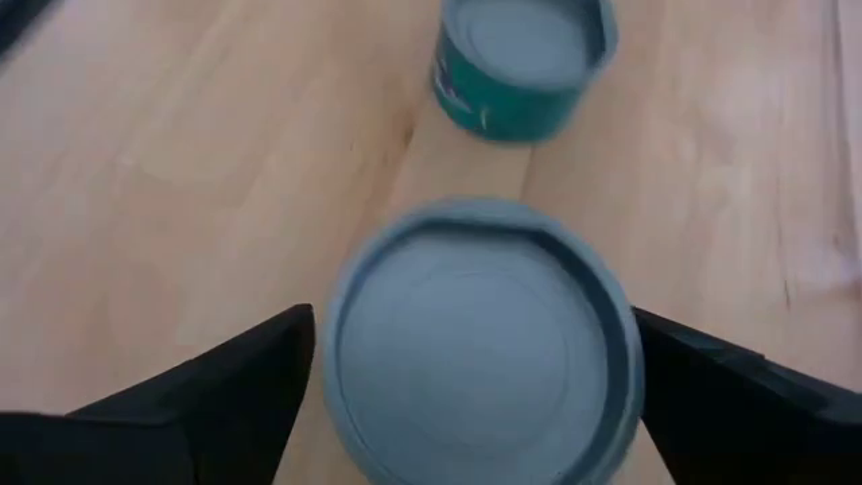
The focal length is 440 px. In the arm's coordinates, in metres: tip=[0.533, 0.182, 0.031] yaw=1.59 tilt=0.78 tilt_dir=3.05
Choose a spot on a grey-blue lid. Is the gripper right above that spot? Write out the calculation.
Grey-blue lid: at (481, 340)
Spot straight below the gripper: (469, 319)
Gap right in the picture ≈ -0.001 m
Gap up in the picture ≈ -0.008 m
Picture right, in the arm's axes = (cos(yaw), sin(yaw)) = (cos(1.59), sin(1.59)) = (-0.019, 1.000)
Picture up, in the arm's axes = (-sin(yaw), cos(yaw)) = (-1.000, -0.019)
Move = gap right × picture right + gap up × picture up = -0.001 × (-0.019, 1.000) + (-0.008) × (-1.000, -0.019) = (0.008, -0.001) m
Goal = tip + move = (0.533, 0.182) + (0.008, -0.001) = (0.541, 0.181) m
Length of the move = √(0.008² + (-0.001)²) = 0.008 m
Lined up (within 0.02 m)? 0.008 < 0.02, so yes
